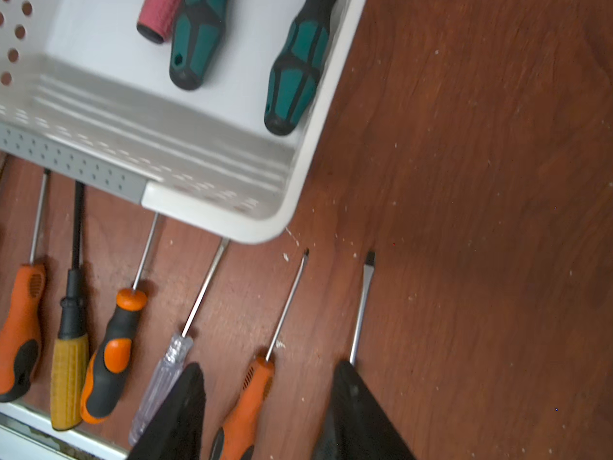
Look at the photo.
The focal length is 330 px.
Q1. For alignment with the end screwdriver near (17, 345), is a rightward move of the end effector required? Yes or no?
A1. No

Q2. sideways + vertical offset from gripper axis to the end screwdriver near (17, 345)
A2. Left: 162mm; down: 90mm

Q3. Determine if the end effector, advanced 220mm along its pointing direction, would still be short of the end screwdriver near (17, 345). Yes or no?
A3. No

